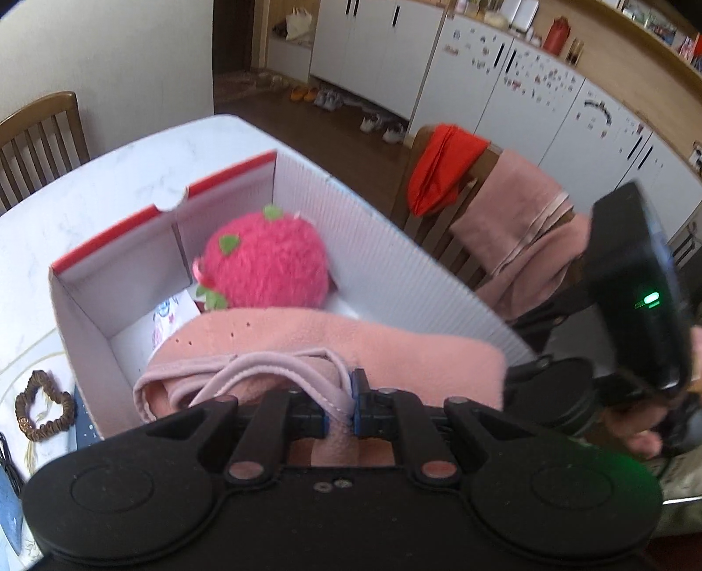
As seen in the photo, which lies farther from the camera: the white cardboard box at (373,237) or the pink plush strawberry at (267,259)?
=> The white cardboard box, by depth.
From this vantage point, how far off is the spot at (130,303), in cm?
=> I'd estimate 22.4 cm.
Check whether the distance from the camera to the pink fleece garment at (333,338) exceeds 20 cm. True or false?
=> False
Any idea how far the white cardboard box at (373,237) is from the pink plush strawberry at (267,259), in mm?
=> roughly 74 mm
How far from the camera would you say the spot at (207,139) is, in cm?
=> It's 41.1 cm away.
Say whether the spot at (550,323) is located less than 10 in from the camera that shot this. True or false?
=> True
